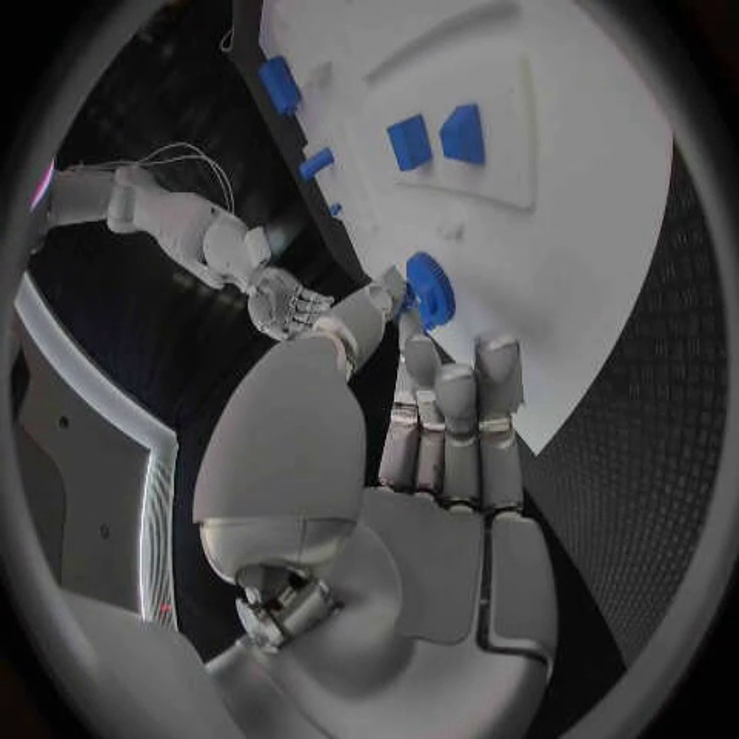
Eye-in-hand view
Let me know the depth of the point at x=561, y=396. Measure in cm.
10.8 centimetres
what depth is the point at x=547, y=396 at
Measure in cm.
12.1 centimetres
How far is the point at x=405, y=142 from where the picture was taken (cm)?
8.3 centimetres
Please compute the straight-line distance between the point at x=561, y=396 and the point at x=211, y=411. Measure in cm.
174.9 centimetres
nearer the camera? the point at x=211, y=411 or the point at x=467, y=322
the point at x=467, y=322
Judge whether the point at x=450, y=260 lies more than 7 centimetres away from the camera.
yes
What's the camera's distance to the point at x=307, y=171 (cm)?
17.9 centimetres
The point at x=467, y=322 to the point at x=307, y=171, how far (cm)?
20.7 centimetres
